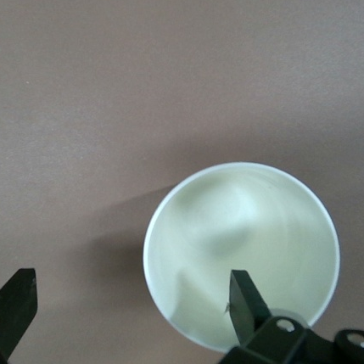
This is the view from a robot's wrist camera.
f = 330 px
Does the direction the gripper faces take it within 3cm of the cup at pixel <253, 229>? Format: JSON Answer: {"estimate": false}
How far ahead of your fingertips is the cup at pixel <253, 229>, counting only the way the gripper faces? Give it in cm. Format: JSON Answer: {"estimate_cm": 3.7}
